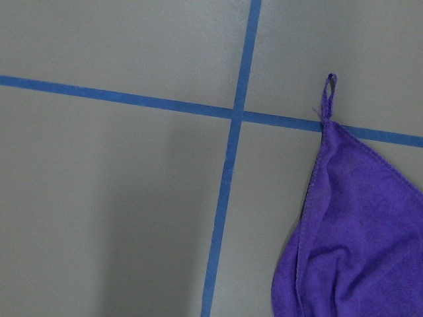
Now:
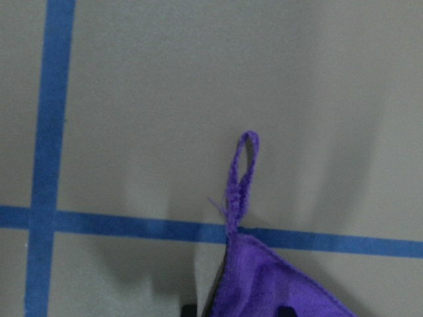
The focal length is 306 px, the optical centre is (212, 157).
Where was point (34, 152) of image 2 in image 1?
[237, 84]
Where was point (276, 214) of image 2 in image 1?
[348, 117]
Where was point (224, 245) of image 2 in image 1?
[320, 132]
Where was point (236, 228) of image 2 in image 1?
[328, 120]
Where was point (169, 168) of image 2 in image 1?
[293, 92]
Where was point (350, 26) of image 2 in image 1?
[378, 26]
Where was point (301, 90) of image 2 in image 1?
[356, 56]
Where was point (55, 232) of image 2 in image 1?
[242, 121]
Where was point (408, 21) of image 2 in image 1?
[409, 22]
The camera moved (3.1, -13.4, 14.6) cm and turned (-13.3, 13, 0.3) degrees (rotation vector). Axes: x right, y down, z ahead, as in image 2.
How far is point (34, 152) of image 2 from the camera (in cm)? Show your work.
Same point in image 1: (237, 84)
Lens distortion: small
Corrected for the turn = (237, 84) rotated by (13.3, -13, -0.3) degrees = (165, 2)
Parallax in y = 2 - 152 = -150 px
Pixels from centre = 2 - 157 = -155 px
Depth = (focal length * move down - pixels from centre * move ahead) / parallax = (306 * (-13.4) - (-155) * 14.6) / (-150) = (-4100.4 - (-2263)) / (-150) = -1837.4 / (-150) = 12.2 cm
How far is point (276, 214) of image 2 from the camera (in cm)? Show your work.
Same point in image 1: (348, 117)
Lens distortion: small
Corrected for the turn = (348, 117) rotated by (13.3, -13, -0.3) degrees = (276, 46)
Parallax in y = 46 - 214 = -168 px
Pixels from centre = 46 - 157 = -111 px
Depth = (focal length * move down - pixels from centre * move ahead) / parallax = (306 * (-13.4) - (-111) * 14.6) / (-168) = (-4100.4 - (-1620.6)) / (-168) = -2479.8 / (-168) = 14.8 cm
